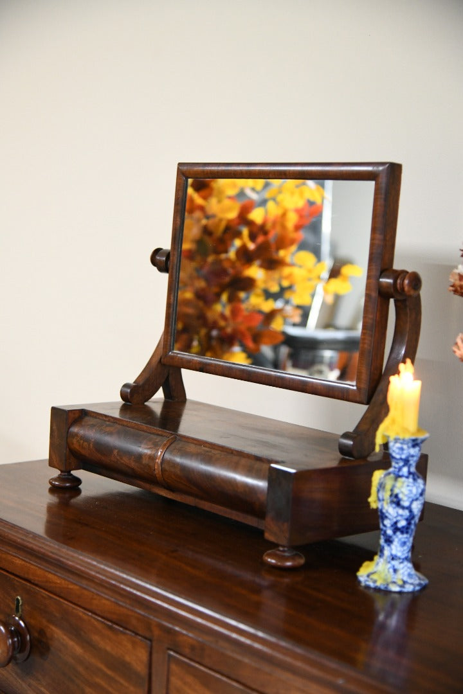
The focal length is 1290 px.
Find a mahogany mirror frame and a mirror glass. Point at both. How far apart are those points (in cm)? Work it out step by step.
Mahogany mirror frame: at (373, 291), depth ≈ 172.8 cm
Mirror glass: at (275, 274), depth ≈ 183.9 cm
Difference in the image plane ≈ 13.1 cm
Depth difference = 183.9 - 172.8 = 11.1 cm
Distance = sqrt(difference in the image plane^2 + depth difference^2) = sqrt(13.1^2 + 11.1^2) = 17.2 cm
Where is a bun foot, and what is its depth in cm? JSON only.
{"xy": [284, 558], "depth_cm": 166.0}
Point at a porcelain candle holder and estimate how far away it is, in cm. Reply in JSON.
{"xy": [397, 520], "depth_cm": 159.4}
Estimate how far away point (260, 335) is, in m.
1.86
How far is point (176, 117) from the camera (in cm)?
242.9
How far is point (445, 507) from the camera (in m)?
2.00
